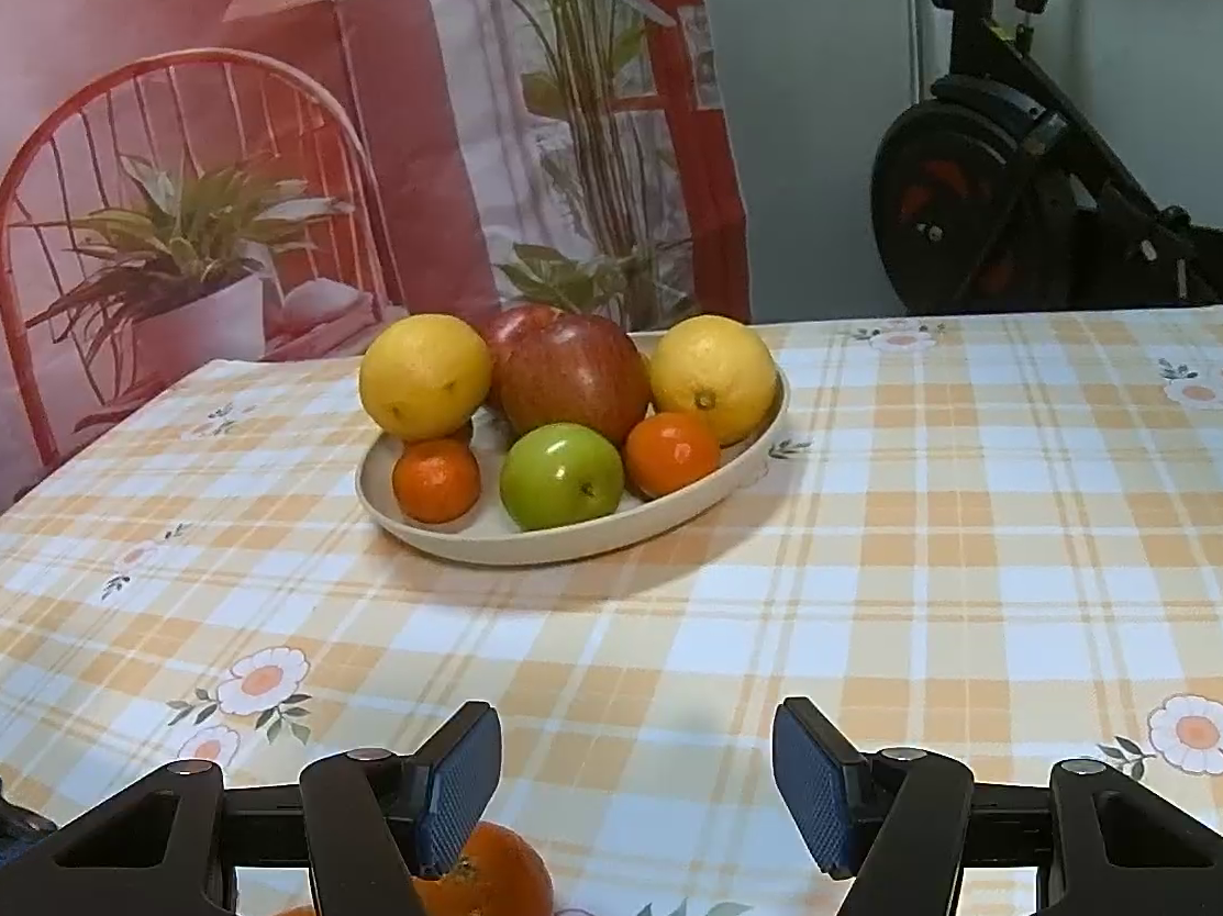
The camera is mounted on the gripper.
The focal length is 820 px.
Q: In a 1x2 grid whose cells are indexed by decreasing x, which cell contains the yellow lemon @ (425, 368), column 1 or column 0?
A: Column 1
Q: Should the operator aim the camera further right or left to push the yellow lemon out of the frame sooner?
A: Right
